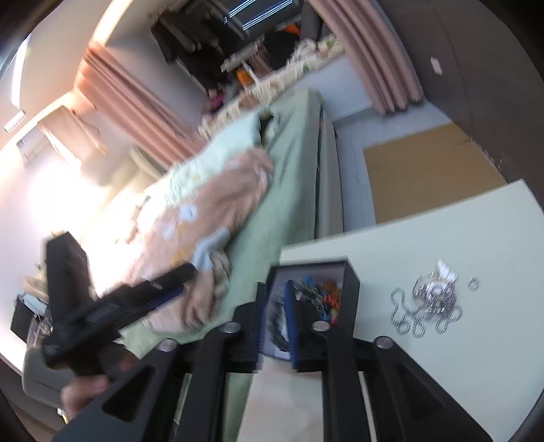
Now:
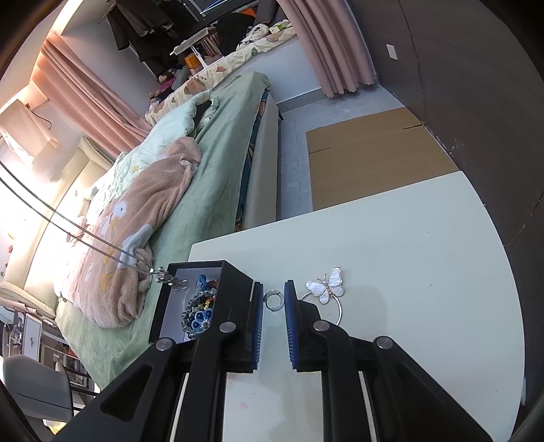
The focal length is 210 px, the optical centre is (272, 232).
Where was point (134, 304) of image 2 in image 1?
[208, 309]
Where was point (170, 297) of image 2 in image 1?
[270, 300]
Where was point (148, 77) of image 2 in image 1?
[197, 91]
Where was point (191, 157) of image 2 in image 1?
[265, 166]
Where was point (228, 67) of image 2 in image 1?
[281, 84]
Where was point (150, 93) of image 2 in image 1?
[201, 107]
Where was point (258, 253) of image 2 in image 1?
[362, 256]
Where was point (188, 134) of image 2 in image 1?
[256, 145]
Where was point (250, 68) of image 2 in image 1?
[303, 85]
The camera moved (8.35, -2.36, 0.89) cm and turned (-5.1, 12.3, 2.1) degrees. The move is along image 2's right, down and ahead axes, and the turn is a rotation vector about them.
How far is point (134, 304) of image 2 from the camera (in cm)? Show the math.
In image 1: (208, 309)
Lens distortion: too large to triangulate
Depth by eye ≈ 33.7 cm
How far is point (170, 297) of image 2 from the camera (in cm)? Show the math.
In image 1: (270, 300)
Lens distortion: too large to triangulate
Depth by eye ≈ 25.5 cm
